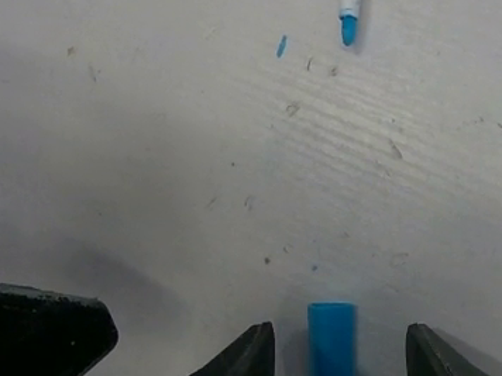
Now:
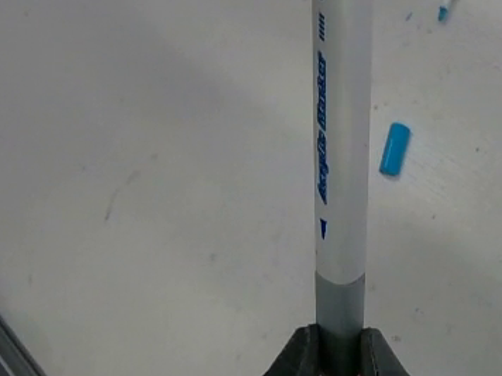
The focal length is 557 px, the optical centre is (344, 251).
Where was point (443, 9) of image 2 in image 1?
[348, 17]
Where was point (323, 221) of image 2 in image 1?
moved
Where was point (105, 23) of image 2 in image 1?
out of view
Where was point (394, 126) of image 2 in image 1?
[316, 310]
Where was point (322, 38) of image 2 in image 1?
moved
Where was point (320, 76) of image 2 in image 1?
moved
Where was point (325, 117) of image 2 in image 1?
moved
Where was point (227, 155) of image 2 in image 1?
out of view
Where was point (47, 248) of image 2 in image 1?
out of view
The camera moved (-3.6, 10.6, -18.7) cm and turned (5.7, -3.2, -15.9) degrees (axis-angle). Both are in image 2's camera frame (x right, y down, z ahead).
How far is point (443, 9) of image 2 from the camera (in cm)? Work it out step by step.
Match in image 1: (348, 17)
Lens distortion: small
Without the rotation = (348, 17) rotated by (-5.7, 3.2, 15.9) degrees = (433, 92)
Parallax in y = 92 - 9 = 83 px
Pixels from centre = 92 - 251 = -159 px
Depth = (focal length * move down - pixels from centre * move ahead) / parallax = (557 * 10.6 - (-159) * (-18.7)) / 83 = (5904.2 - 2973.3) / 83 = 2930.9 / 83 = 35.3 cm
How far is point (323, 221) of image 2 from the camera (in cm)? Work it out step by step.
Match in image 1: it moved, so can't triangulate
Estimated depth ~ 12.8 cm
